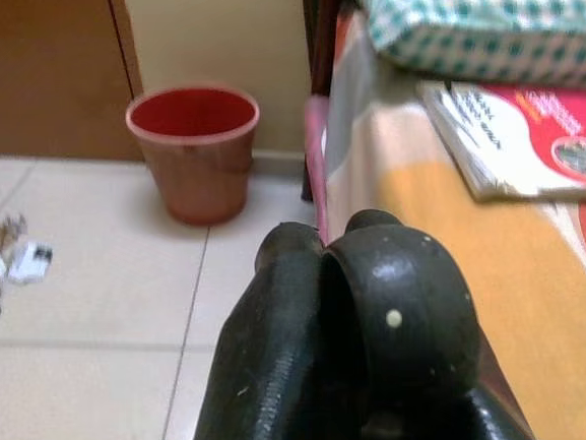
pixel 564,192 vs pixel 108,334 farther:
pixel 108,334
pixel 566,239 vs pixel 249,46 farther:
pixel 249,46
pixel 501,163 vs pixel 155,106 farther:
pixel 155,106
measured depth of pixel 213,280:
0.976 meters
